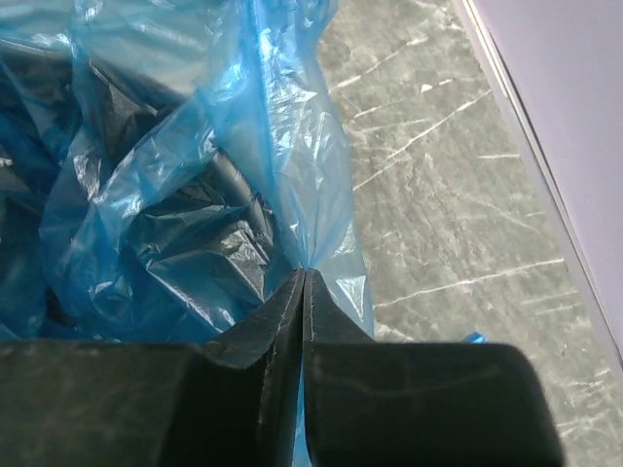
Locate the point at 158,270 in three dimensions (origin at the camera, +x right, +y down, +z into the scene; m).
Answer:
(-0.065, 0.016, 0.154)

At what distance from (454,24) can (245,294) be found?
0.483 metres

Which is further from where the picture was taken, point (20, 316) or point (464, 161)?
point (464, 161)

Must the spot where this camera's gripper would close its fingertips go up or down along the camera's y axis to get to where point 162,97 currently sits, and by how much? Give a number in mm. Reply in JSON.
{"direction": "up", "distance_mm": 72}

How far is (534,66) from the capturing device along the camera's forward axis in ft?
1.576

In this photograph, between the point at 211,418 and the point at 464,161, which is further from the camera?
the point at 464,161

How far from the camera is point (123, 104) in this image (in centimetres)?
15.1

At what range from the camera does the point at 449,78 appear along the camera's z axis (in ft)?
1.569

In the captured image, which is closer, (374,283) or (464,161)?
(374,283)

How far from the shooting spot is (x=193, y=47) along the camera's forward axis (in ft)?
0.507

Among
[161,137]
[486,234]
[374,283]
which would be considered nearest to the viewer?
[161,137]

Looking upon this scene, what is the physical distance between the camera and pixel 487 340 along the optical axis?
18.21 inches

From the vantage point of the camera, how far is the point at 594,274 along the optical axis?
515 mm

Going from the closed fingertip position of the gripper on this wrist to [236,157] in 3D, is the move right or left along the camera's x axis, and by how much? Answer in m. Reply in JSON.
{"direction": "left", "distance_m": 0.028}

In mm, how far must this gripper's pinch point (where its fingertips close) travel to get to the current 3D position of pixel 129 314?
76

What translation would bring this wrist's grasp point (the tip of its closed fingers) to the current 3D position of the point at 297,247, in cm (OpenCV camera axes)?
(-0.3, -1.2, 0.4)

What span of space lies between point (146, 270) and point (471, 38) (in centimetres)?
51.0

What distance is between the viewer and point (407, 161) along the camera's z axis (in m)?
0.453

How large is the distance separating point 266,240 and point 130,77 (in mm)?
85

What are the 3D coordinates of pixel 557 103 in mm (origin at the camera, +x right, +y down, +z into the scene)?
(298, -160, 473)

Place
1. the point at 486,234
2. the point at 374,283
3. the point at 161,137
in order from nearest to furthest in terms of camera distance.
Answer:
the point at 161,137 < the point at 374,283 < the point at 486,234

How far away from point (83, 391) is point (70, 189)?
0.143 m

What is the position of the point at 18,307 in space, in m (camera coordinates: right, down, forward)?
(-0.128, 0.033, 0.162)

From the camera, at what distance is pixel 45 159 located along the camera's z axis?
0.530 ft

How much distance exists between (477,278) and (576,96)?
0.800 feet

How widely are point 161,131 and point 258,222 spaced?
52mm

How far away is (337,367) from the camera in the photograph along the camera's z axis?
3.3cm
